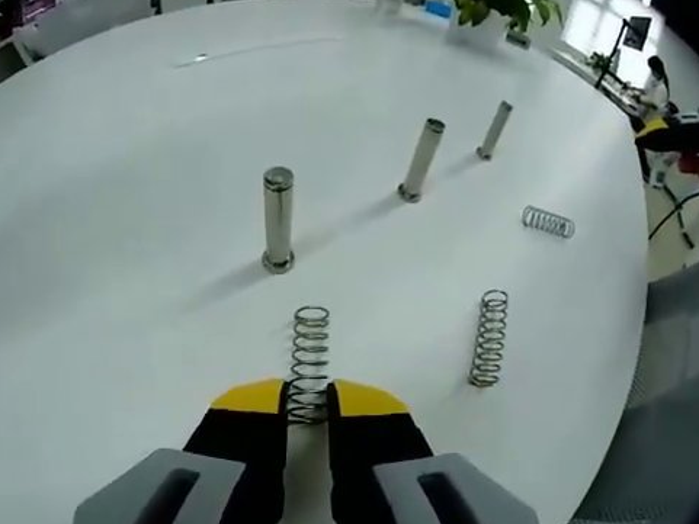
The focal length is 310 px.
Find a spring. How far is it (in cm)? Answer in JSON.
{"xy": [310, 347], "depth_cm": 13.2}
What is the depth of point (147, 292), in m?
0.141
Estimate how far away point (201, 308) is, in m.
0.139
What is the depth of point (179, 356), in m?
0.124
